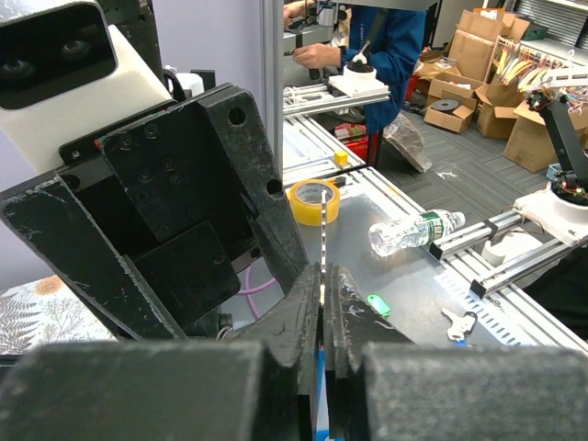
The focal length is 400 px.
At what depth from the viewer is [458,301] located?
2.184 ft

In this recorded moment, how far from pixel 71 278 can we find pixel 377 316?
0.109 meters

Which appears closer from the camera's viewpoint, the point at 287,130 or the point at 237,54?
the point at 237,54

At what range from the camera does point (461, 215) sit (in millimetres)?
793

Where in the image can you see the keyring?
[321,249]

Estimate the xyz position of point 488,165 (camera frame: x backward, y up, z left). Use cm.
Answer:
(-258.5, 37.6, -133.3)

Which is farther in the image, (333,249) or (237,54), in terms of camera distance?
(333,249)

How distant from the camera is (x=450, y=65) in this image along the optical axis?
3428 mm

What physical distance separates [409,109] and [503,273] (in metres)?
2.853

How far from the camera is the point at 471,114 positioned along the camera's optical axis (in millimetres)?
2989

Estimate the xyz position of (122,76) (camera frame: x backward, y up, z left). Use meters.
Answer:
(-0.162, 0.056, 0.066)

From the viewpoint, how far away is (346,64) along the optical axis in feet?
4.324

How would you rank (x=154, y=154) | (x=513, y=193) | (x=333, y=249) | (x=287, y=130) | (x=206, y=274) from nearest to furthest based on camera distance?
(x=154, y=154) → (x=206, y=274) → (x=333, y=249) → (x=287, y=130) → (x=513, y=193)

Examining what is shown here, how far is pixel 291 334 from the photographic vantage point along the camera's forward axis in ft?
0.267

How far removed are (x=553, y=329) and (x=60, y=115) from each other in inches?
29.00

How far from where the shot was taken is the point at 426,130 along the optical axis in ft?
9.803

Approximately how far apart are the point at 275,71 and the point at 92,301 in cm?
60.9

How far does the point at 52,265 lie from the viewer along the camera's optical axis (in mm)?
141
